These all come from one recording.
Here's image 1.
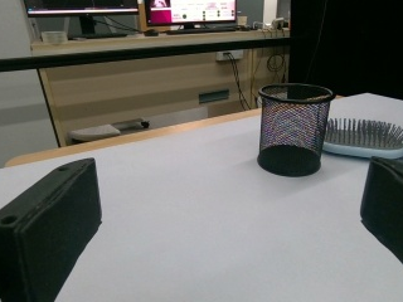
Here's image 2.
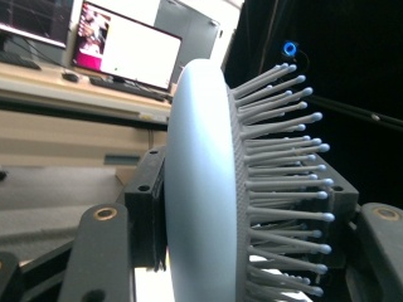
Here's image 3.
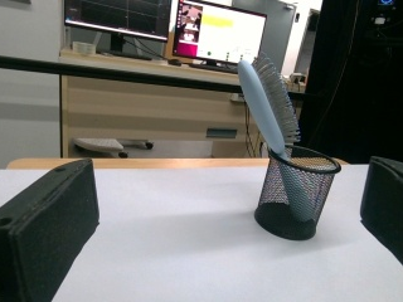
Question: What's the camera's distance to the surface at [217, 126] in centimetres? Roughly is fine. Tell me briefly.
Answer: The surface at [217, 126] sits about 170 cm away.

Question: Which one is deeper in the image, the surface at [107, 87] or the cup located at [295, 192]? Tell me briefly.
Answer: The surface at [107, 87], by depth.

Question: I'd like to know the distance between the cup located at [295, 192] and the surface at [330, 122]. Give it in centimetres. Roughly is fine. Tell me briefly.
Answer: Just about 136 cm.

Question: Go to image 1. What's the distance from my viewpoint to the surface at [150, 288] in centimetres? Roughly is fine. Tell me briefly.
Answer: It's about 20 cm away.

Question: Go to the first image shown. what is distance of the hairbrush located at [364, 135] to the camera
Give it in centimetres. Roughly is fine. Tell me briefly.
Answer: Roughly 40 cm from the viewpoint.

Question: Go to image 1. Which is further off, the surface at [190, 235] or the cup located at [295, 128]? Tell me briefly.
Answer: That would be the cup located at [295, 128].

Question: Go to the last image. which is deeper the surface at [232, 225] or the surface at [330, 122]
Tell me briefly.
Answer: The surface at [330, 122].

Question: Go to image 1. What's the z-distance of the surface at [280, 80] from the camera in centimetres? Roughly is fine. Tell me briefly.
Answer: I'd estimate 185 cm.

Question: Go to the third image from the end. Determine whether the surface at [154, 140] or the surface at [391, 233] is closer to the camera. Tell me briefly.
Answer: Going with the surface at [391, 233].

